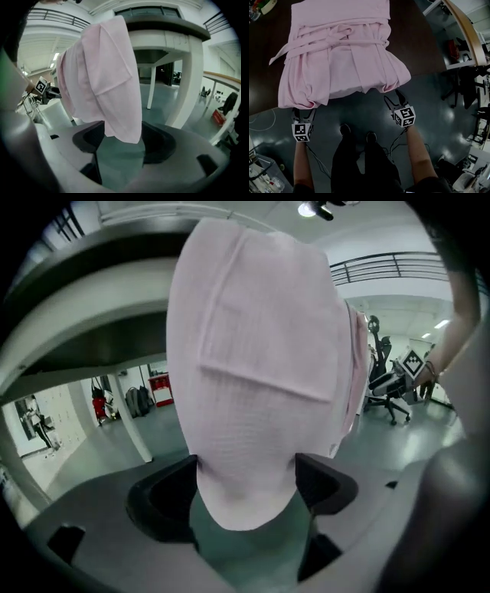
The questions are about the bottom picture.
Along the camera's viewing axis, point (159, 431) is 0.97 m out.
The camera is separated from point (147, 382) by 1.73 m.
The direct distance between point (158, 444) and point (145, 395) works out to 1.39 m.
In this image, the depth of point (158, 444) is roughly 0.79 m.
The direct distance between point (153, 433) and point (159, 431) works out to 0.08 m.
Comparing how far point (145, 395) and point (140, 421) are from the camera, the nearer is point (140, 421).
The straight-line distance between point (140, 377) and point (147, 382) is 0.22 m.
